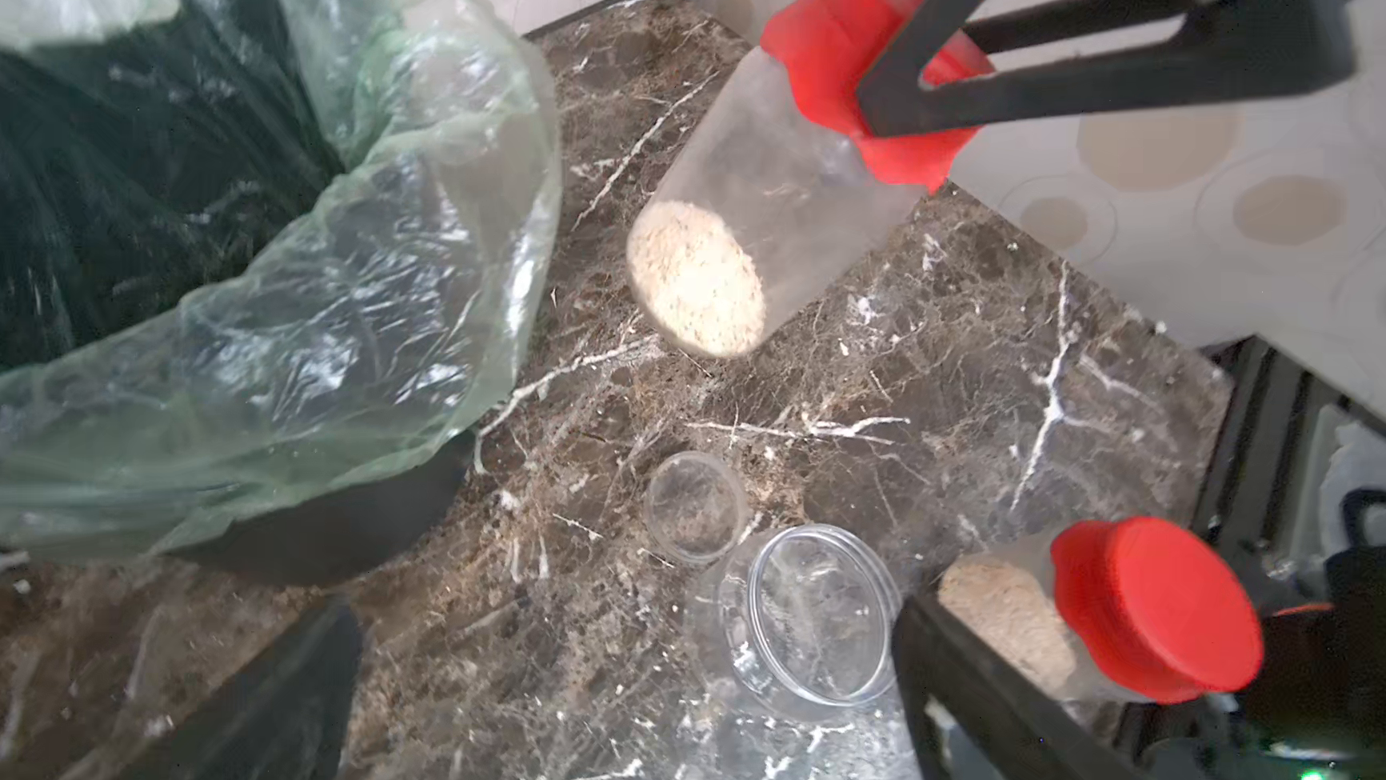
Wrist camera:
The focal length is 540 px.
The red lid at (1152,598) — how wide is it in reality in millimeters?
71mm
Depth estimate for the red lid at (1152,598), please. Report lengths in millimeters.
231mm
